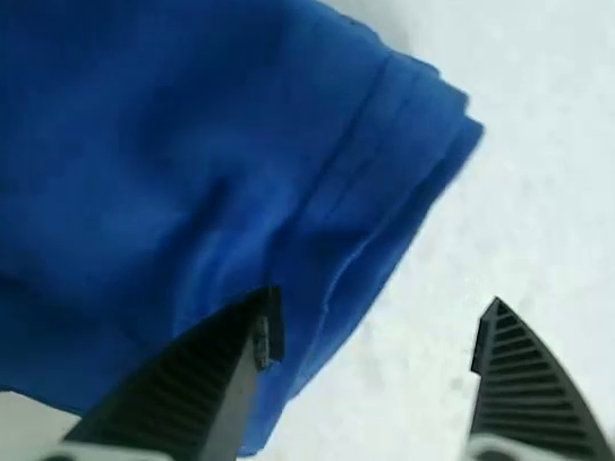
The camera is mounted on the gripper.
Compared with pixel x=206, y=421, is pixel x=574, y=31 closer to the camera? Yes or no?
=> no
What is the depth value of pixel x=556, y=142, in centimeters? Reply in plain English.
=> Close to 15.4 cm.
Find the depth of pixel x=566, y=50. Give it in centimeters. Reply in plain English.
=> 14.4 cm, roughly.
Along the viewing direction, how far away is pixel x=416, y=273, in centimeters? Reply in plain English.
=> It's roughly 17.1 cm from the lens.
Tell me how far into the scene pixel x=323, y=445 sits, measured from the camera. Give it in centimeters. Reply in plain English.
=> Pixel x=323, y=445 sits about 20.0 cm away.
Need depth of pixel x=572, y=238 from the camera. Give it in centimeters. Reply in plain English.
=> Roughly 16.5 cm.
